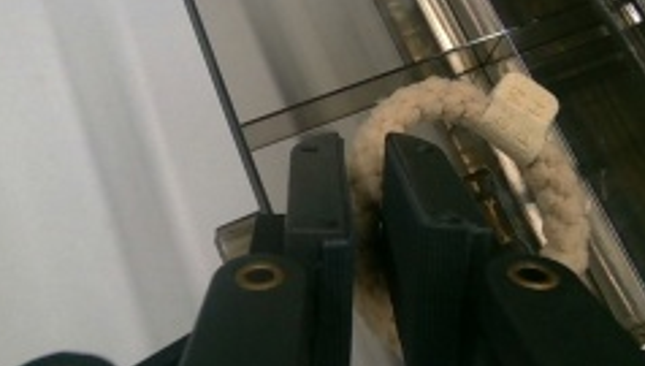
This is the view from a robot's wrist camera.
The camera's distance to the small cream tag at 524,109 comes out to 9.2 cm.
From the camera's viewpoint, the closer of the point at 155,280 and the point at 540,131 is the point at 540,131.
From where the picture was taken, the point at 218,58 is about 22.1 cm away.
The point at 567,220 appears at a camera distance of 9.1 cm.
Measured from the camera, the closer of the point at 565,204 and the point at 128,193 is the point at 565,204.
